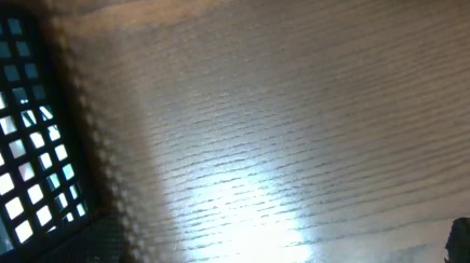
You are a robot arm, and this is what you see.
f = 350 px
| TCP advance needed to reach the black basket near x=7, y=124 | 7.6 cm. |
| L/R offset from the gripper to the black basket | Left: 13.2 cm. |
